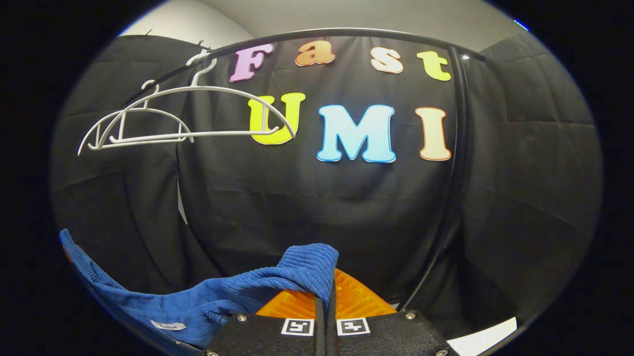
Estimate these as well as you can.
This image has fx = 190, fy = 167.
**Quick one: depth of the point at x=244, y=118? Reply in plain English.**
Seen from the camera, the point at x=244, y=118 lies at a depth of 89.2 cm.

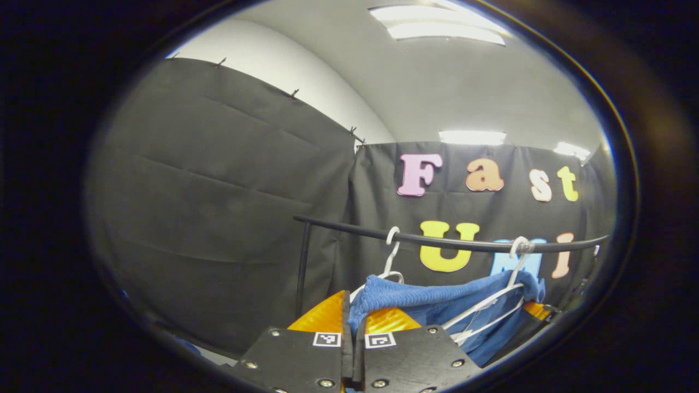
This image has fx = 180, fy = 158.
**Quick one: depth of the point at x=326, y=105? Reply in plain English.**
Seen from the camera, the point at x=326, y=105 lies at a depth of 135.3 cm.

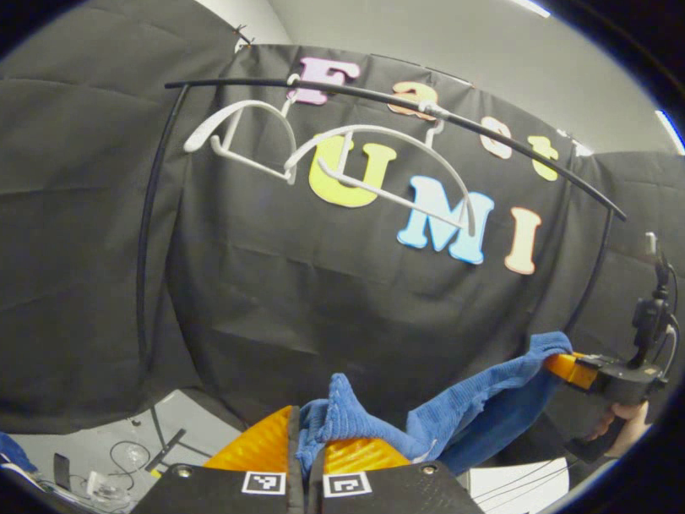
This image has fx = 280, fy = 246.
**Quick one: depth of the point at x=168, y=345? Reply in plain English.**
Seen from the camera, the point at x=168, y=345 lies at a depth of 102.4 cm.

